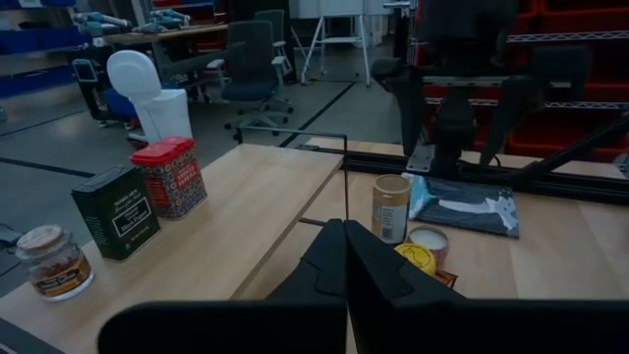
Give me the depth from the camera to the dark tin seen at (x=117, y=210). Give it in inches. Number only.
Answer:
11.9
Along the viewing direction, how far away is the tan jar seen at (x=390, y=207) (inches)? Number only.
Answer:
18.8
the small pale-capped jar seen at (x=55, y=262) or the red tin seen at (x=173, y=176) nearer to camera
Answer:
small pale-capped jar
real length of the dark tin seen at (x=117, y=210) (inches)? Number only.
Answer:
3.2
